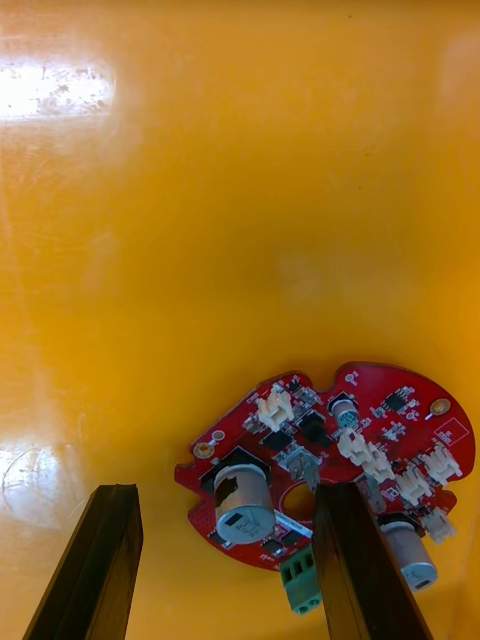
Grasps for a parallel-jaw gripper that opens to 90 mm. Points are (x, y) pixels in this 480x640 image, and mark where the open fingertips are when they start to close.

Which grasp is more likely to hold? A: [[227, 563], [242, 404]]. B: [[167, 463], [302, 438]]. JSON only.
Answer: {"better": "A", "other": "slips"}

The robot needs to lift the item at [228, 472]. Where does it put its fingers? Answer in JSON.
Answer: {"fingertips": [[176, 502], [305, 478]]}

